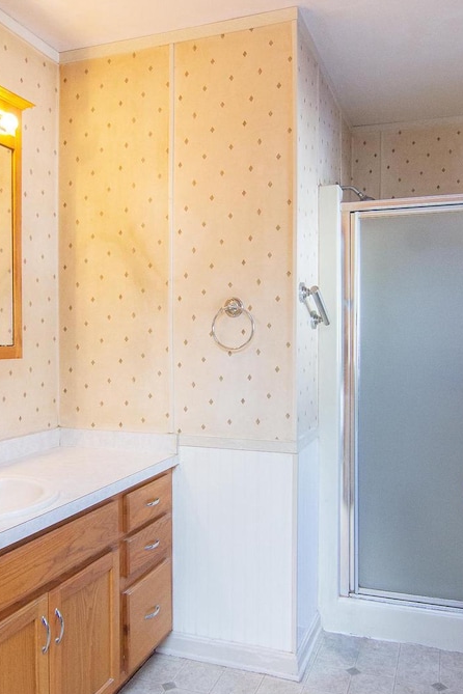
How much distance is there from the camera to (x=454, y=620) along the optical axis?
2.64 metres

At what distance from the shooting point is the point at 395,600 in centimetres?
278

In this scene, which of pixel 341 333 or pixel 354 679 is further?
pixel 341 333

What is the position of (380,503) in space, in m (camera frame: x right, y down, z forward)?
(0.66, 0.70, 2.86)

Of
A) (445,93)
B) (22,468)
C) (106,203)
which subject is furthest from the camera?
(445,93)

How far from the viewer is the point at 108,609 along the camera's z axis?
2.03 m

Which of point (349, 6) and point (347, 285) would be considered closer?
point (349, 6)

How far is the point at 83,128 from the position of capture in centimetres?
273

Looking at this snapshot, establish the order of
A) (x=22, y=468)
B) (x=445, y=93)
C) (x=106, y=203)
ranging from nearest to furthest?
(x=22, y=468) < (x=106, y=203) < (x=445, y=93)

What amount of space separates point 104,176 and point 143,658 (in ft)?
6.23

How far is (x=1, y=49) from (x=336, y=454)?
2093mm

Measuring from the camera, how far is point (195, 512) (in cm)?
254

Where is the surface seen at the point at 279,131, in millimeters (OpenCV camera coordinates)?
(176, -795, 2452)

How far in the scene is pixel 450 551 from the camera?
2.76 meters

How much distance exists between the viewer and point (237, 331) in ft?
8.18

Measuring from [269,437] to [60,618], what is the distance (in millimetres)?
1023

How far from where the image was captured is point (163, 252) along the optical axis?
8.51ft

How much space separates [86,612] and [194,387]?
0.97m

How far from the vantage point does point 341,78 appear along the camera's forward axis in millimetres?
3106

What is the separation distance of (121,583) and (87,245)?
1.38 m

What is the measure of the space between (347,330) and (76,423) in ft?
4.14

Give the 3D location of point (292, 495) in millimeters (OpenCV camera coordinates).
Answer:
(229, 563, 2417)

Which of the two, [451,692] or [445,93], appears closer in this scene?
[451,692]
